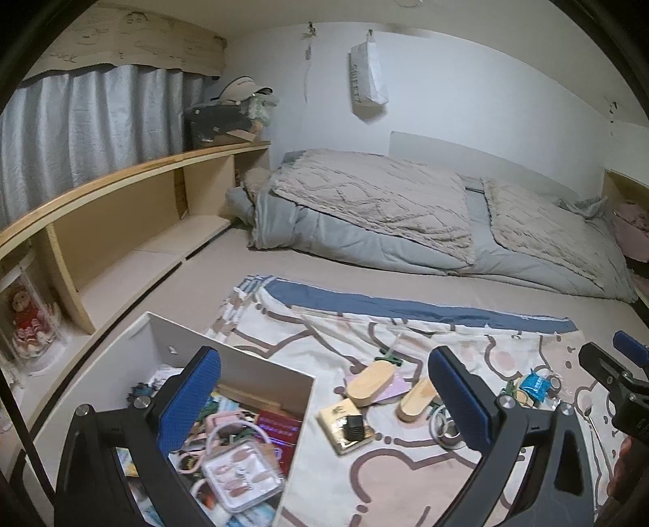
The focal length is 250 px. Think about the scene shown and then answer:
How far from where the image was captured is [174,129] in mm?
761

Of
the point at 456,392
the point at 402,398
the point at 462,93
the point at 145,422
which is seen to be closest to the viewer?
the point at 145,422

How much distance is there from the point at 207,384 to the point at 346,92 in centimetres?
116.3

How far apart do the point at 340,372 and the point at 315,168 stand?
0.65 m

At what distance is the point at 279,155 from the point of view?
3.530 ft

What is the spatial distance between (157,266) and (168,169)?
10.40 inches

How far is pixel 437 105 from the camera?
80.5 centimetres

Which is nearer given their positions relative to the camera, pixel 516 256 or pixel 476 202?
pixel 516 256

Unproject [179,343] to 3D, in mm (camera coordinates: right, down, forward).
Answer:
(-207, 95, 310)

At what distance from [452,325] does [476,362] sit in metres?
0.09

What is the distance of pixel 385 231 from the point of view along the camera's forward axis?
731mm

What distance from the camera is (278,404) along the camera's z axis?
306mm

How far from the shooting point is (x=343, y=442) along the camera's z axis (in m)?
0.27

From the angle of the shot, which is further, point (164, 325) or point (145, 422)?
point (164, 325)

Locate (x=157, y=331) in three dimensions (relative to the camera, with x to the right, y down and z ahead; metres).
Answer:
(-0.245, 0.079, 0.307)

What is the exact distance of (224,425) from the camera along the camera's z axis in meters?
0.25

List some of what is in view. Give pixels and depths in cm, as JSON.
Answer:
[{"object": "white box", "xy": [243, 367], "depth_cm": 29.1}, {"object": "long wooden shelf", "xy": [121, 226], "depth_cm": 59.7}]

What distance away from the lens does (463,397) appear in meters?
0.07
